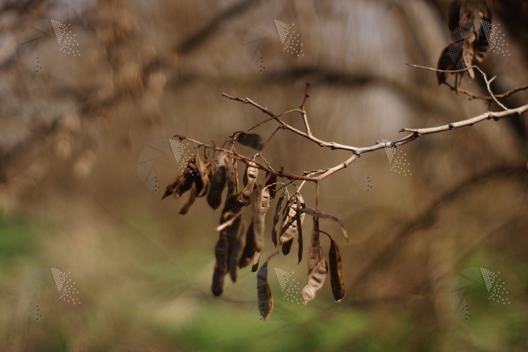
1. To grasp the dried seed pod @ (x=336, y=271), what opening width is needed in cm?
1.4 cm
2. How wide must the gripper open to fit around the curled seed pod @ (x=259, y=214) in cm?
1.4 cm
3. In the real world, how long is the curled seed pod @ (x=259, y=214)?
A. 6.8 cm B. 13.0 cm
A. 6.8 cm
